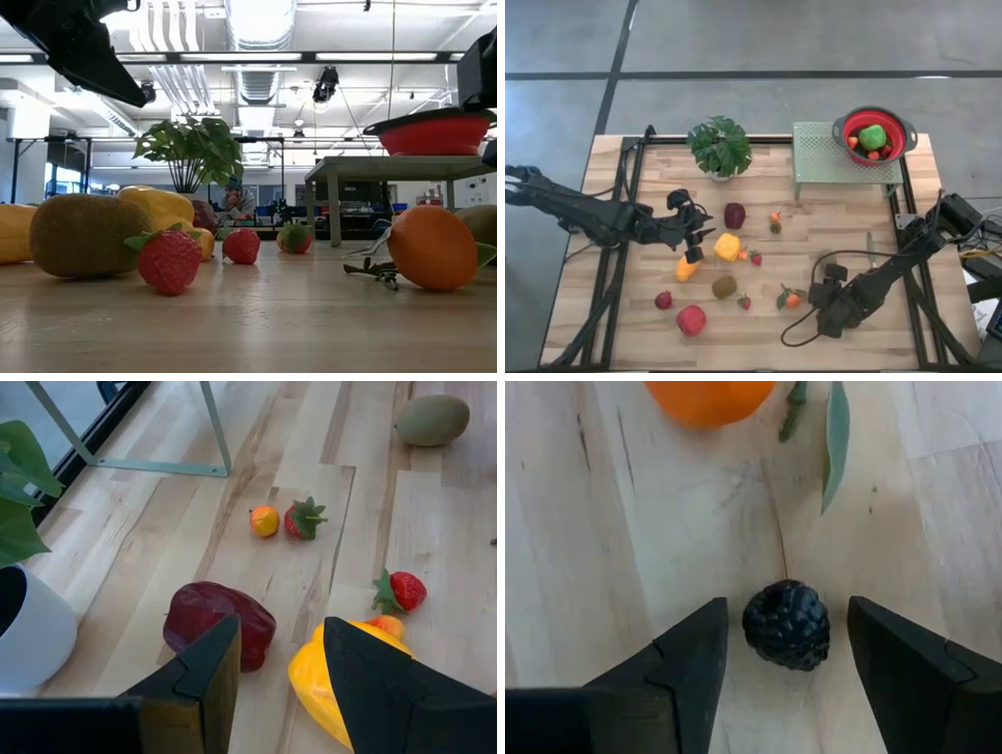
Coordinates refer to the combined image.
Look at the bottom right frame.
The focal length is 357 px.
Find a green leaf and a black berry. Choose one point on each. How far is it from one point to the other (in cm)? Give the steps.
Green leaf: pixel (838, 438), depth ≈ 10.9 cm
Black berry: pixel (786, 624), depth ≈ 9.0 cm
Offset across the image ≈ 5.6 cm
Depth offset = 10.9 - 9.0 = 1.9 cm
Total distance = √(offset across the image² + depth offset²) = √(5.6² + 1.9²) = 5.9 cm
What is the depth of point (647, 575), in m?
0.11
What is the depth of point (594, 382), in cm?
10.9
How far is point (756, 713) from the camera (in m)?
0.11
